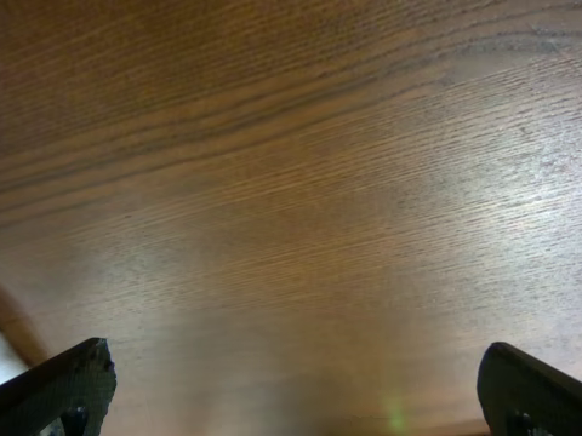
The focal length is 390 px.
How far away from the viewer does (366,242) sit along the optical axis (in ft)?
0.732

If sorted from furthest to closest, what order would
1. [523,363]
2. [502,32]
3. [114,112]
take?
1. [114,112]
2. [502,32]
3. [523,363]

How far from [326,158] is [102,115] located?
111 millimetres

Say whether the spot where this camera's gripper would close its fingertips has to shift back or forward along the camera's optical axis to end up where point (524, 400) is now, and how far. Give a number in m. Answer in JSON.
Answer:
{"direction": "back", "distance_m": 0.018}

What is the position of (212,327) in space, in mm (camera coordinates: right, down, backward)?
(-53, 75, -270)

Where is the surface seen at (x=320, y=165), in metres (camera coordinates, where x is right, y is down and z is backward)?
(0.015, -0.027, -0.198)

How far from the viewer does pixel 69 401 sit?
0.078 m

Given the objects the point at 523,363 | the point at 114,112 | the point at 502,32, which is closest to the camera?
the point at 523,363

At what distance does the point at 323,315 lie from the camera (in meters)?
0.257

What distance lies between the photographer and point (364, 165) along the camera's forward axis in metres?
0.197

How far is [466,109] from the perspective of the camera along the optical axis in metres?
0.179

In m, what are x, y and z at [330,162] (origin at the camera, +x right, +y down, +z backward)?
(0.020, -0.028, -0.197)

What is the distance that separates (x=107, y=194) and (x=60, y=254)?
0.197 feet

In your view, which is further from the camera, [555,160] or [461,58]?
[555,160]

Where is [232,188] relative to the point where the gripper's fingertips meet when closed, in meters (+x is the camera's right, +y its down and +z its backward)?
(-0.032, -0.050, -0.113)

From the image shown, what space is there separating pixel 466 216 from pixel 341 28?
0.117 m

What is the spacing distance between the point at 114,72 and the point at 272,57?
0.237 feet

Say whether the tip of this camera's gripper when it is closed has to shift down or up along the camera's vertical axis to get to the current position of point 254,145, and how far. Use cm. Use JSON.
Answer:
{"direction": "up", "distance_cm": 7.0}

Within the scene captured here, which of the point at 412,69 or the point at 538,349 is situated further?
the point at 538,349

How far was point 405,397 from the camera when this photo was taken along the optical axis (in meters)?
0.303

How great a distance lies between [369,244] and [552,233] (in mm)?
100

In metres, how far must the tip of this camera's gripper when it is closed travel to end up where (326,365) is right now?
0.205

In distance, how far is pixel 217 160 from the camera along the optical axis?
200mm

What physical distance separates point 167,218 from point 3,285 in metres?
0.132

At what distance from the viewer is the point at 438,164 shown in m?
0.194

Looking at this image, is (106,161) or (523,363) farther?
(106,161)

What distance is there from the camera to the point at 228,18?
6.44 inches
